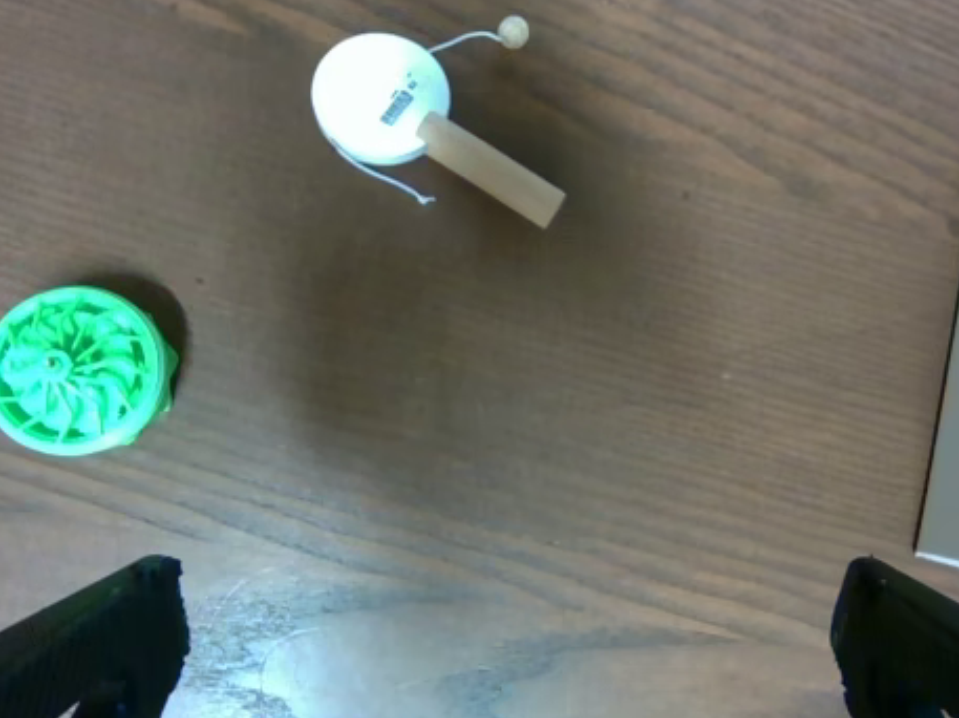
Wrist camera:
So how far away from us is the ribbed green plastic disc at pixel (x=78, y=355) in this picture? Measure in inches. 8.1
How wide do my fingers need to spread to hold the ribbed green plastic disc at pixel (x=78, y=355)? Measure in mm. 52
